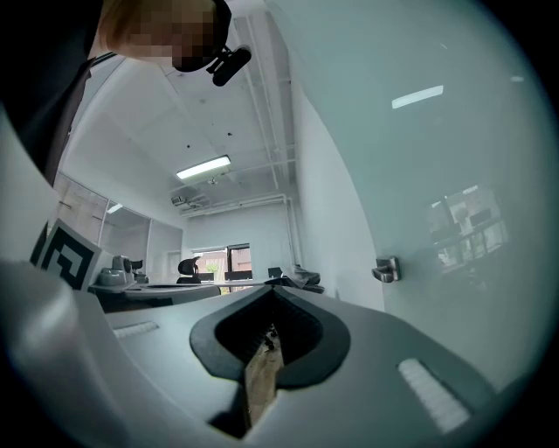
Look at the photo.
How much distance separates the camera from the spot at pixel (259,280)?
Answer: 329 centimetres
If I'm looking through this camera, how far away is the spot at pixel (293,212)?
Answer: 378 centimetres
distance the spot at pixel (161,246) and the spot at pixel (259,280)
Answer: 291 centimetres
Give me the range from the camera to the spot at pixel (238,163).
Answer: 338 centimetres
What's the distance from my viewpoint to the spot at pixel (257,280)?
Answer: 329 centimetres
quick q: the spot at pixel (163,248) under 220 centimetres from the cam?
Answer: No
